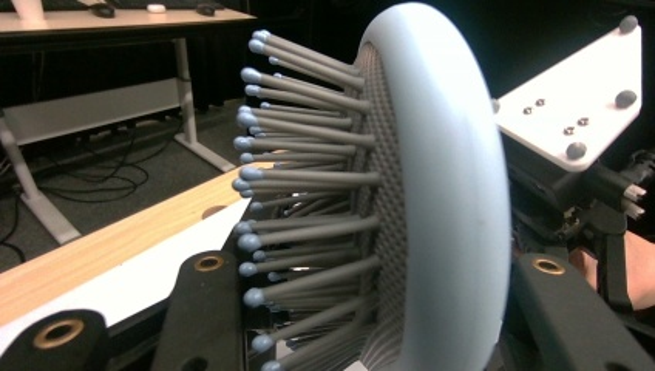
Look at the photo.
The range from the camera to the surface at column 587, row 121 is 14.9 cm.
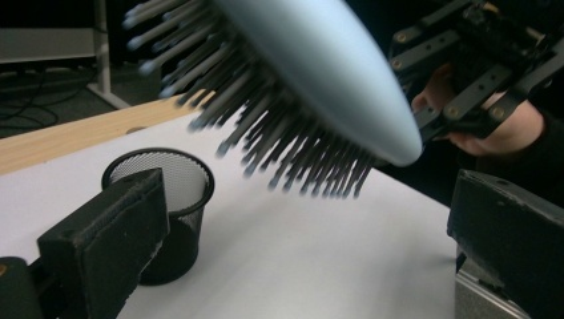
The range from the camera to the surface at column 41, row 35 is 134.0 cm.
